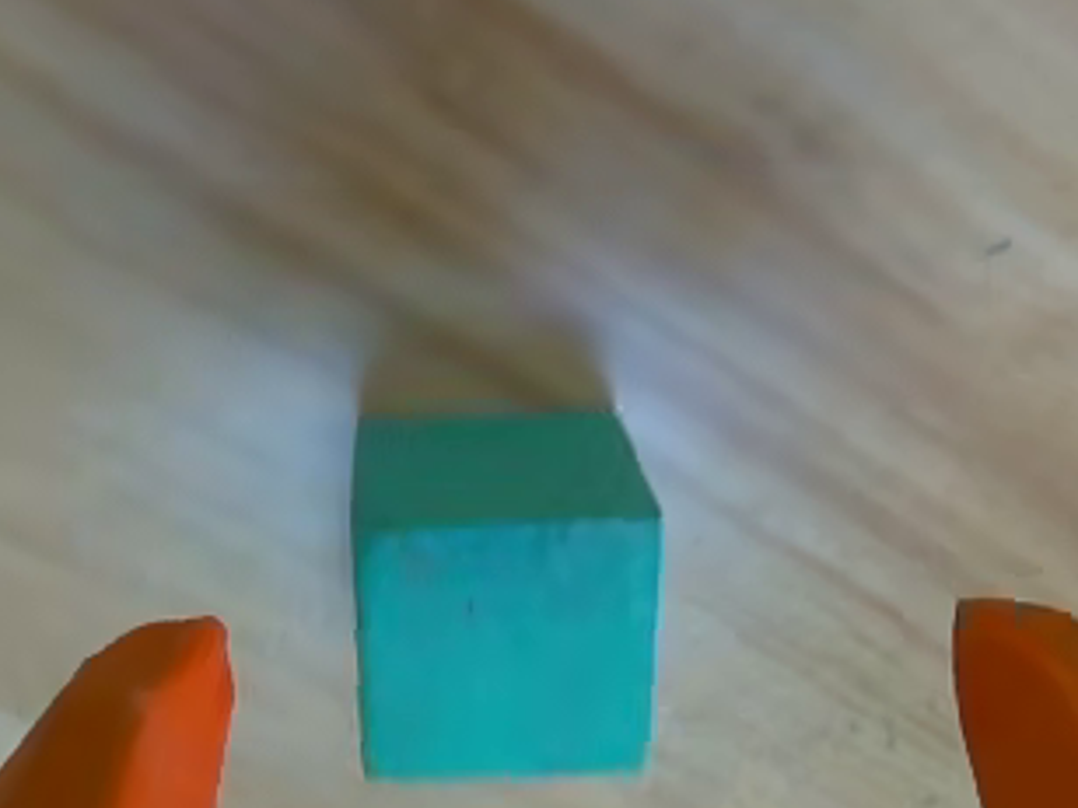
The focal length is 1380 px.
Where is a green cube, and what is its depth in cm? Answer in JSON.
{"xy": [505, 529], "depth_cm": 17.7}
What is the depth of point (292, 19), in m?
0.18
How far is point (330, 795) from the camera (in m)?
0.24
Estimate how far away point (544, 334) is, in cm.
20.8
